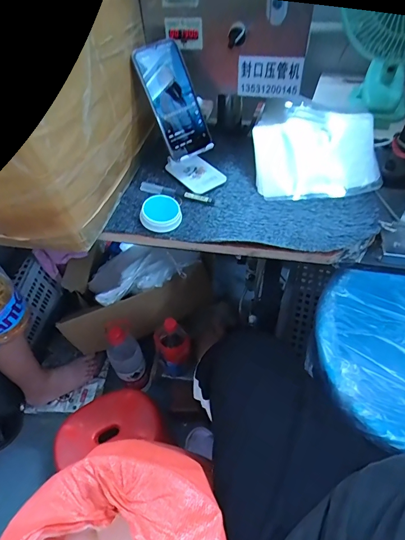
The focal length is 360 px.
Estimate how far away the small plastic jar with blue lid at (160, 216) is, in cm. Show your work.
Edges: (139, 216), (182, 216)
Physical span across the line of sight ~ 6.7 cm
Span in pixels = 182 - 139 = 43 px
Depth = focal length * physical span / span in pixels = 360 * 6.7 / 43 = 56.1 cm
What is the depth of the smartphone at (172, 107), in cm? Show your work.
Edges: (150, 44), (195, 155)
Physical span across the line of sight ~ 19.2 cm
Span in pixels = sqrt((195 - 150)**2 + (155 - 44)**2) = 120 px
Depth = focal length * physical span / span in pixels = 360 * 19.2 / 120 = 57.6 cm
